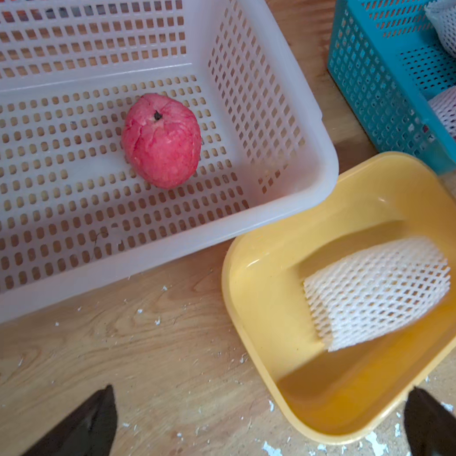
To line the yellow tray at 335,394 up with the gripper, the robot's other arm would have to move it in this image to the left.
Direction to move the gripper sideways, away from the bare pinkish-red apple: right.
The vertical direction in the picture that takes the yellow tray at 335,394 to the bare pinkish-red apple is up.
